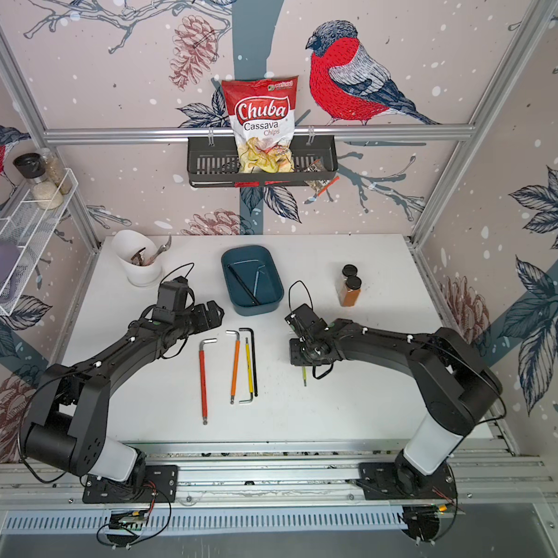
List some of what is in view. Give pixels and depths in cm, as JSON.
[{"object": "blue handled hex key", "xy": [255, 285], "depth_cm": 109.9}, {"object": "red handled hex key", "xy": [201, 350], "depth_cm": 95.7}, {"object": "thin black hex key", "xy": [254, 299], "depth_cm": 106.2}, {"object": "orange handled hex key", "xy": [236, 362], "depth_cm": 93.4}, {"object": "large black hex key", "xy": [255, 368], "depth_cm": 92.2}, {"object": "yellow handled hex key", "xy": [247, 347], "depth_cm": 96.3}]
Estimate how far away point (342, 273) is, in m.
1.022
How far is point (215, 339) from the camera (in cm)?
97.8
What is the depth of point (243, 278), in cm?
112.1
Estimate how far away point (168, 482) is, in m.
0.744
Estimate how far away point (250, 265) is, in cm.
116.0
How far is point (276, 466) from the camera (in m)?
0.782
